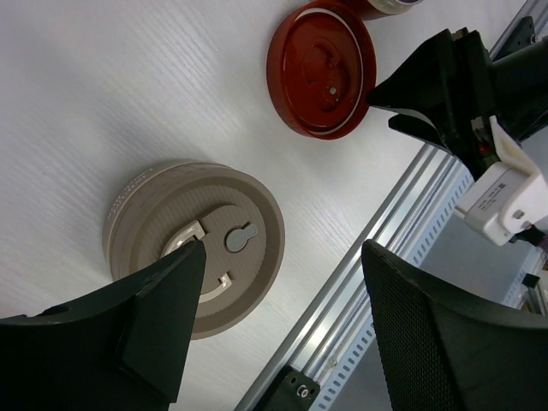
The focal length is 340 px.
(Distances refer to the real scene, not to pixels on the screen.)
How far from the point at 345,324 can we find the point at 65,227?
32.2 centimetres

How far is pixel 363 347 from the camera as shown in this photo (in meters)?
0.445

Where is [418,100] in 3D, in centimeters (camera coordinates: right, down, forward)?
(11.0, -8.3, 26.1)

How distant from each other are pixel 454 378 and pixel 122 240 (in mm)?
171

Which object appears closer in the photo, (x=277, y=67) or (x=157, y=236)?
(x=157, y=236)

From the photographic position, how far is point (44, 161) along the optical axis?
205 millimetres

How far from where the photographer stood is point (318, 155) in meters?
0.331

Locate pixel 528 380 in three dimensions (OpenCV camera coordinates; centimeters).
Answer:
(3.9, 2.7, 5.2)

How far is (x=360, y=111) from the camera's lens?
330 millimetres

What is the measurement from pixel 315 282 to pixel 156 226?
21.9 cm

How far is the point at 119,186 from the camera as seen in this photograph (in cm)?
23.2

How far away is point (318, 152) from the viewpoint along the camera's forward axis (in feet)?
1.084

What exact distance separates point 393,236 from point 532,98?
243mm

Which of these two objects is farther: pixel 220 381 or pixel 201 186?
pixel 220 381

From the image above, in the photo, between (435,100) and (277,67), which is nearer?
(435,100)

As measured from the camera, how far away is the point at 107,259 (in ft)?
0.696

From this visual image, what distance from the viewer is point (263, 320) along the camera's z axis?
1.099 ft

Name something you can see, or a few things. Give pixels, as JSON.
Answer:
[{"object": "beige lid", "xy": [209, 246]}]
